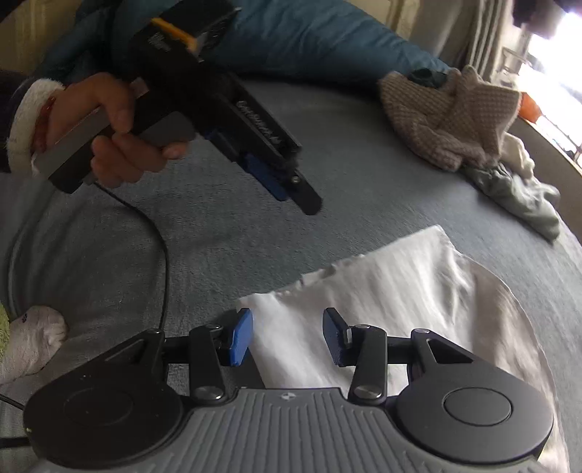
So how far is the checked knit at (455, 116) from point (383, 300)?
a. 35 inches b. 21 inches c. 59 inches d. 12 inches
b
So how far is point (384, 168) from point (502, 120)?
a. 9 inches b. 3 inches c. 5 inches d. 14 inches
d
So how far is point (300, 36) from point (430, 36)?
a. 93 inches b. 23 inches c. 46 inches
c
So how far is point (431, 461) from point (357, 95)?
a. 32 inches b. 59 inches
a
Find how much deeper point (357, 95) is than the checked knit at (455, 116) in this image.
a. 30 inches b. 15 inches c. 8 inches d. 58 inches
c
Need depth of point (384, 168) from the camera.
a. 16 inches b. 34 inches c. 76 inches
a
Please report the distance between the lens and point (430, 36).
a. 40 inches b. 10 inches c. 21 inches
a
